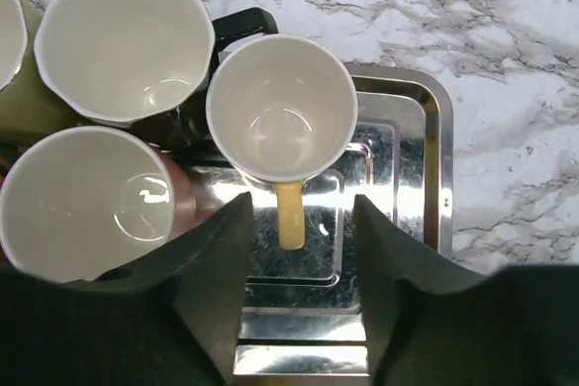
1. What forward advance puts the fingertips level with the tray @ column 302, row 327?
Approx. 5 millimetres.
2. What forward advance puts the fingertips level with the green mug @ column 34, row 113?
Approx. 66 millimetres.
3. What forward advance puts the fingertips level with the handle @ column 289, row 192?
Approx. 35 millimetres.
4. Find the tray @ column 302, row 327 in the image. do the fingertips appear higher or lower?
The fingertips are higher in the image.
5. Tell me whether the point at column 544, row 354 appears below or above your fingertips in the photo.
The point at column 544, row 354 appears below the fingertips in the photo.
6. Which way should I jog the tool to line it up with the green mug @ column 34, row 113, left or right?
Hmm, left.
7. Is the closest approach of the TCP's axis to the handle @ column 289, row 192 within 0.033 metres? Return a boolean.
False
